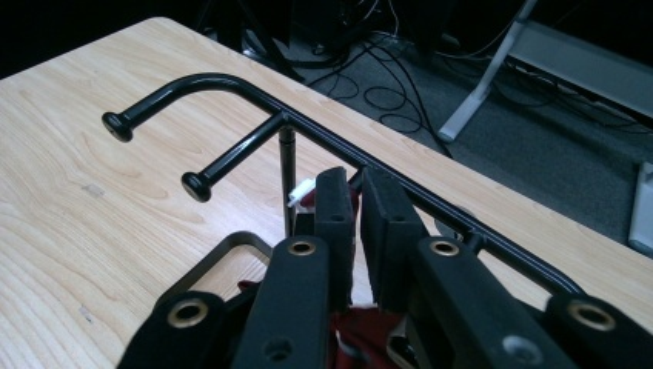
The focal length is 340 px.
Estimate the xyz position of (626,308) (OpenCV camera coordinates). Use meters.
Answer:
(0.277, 0.115, 0.307)

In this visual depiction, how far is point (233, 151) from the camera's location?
0.421 ft

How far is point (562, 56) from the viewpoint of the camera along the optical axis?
124.4 centimetres

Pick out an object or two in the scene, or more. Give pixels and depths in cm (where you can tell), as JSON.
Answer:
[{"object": "rail", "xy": [230, 80], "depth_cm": 15.2}, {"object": "small white tag", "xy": [299, 192]}]

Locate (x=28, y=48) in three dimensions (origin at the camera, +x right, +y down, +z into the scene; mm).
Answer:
(-695, -318, 778)

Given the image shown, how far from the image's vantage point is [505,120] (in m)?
1.465

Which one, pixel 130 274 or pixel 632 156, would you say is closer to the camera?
pixel 130 274

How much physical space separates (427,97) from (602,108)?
844 mm

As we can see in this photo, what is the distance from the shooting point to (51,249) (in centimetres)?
29.0

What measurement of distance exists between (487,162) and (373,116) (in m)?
0.486

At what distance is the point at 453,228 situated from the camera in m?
0.120

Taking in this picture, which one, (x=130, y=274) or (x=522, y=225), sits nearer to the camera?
(x=130, y=274)

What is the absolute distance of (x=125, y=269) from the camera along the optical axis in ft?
0.936

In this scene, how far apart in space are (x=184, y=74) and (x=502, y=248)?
45.7cm

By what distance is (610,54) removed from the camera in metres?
1.166

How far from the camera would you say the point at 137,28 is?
20.14 inches

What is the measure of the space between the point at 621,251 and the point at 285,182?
37.5 centimetres

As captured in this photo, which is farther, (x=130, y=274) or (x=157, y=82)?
(x=157, y=82)
